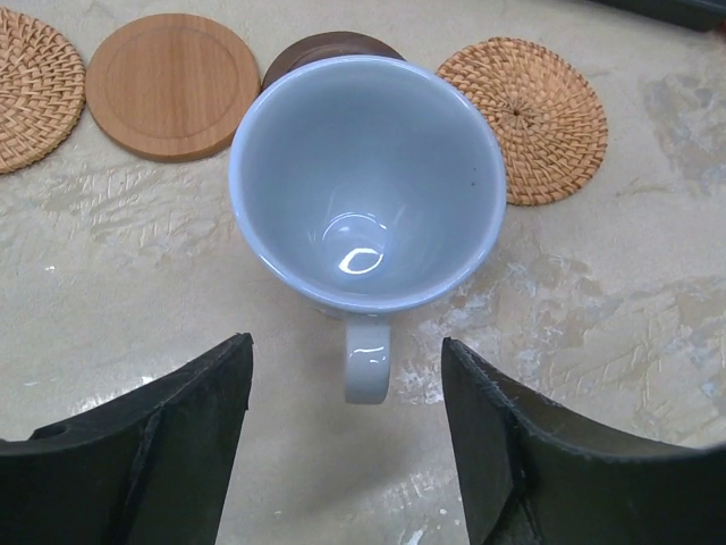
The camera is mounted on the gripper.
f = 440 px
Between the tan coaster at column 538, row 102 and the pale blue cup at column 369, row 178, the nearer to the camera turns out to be the pale blue cup.
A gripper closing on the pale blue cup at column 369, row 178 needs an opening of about 0.082 metres.
